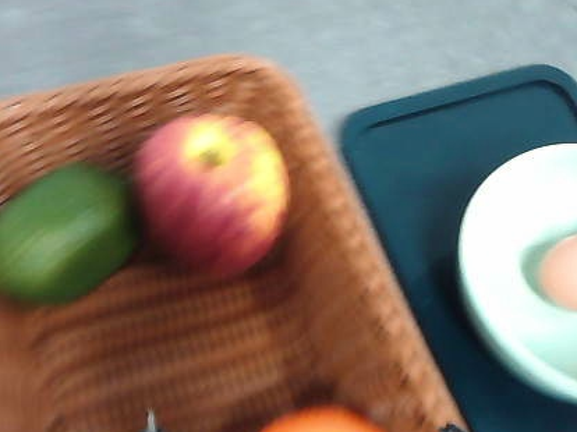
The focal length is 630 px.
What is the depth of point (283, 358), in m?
0.33
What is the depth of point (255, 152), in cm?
29.2
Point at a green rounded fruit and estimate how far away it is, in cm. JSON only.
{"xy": [55, 243], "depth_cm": 28.5}
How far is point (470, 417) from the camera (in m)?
0.33
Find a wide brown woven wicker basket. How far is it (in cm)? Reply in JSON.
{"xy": [42, 389], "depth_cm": 30.5}
